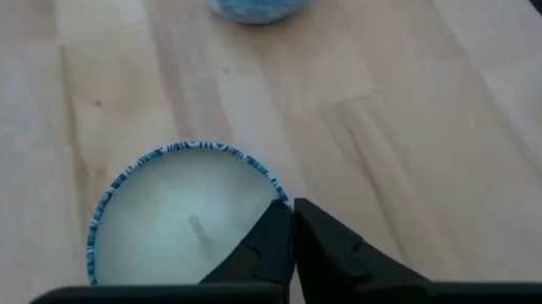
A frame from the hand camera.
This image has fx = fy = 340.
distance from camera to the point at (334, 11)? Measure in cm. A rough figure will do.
Estimated at 17 centimeters.
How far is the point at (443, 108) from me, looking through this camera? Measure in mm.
The camera is 150 millimeters from the point at (443, 108).
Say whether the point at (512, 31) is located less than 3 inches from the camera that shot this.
No.
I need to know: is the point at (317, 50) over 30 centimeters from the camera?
No.
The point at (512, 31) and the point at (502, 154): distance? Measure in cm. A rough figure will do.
Somewhere around 7 centimeters.
